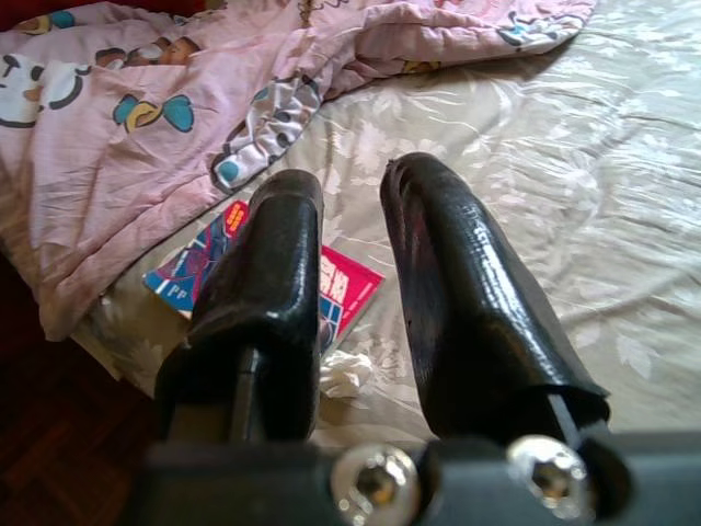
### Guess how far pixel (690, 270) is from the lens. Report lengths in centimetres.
45.4

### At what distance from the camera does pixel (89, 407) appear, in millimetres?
835

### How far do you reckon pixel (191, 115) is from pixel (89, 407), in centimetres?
61.5

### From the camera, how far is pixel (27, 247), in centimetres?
53.0

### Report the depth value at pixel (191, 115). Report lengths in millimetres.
574

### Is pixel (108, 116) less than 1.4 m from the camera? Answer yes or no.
yes

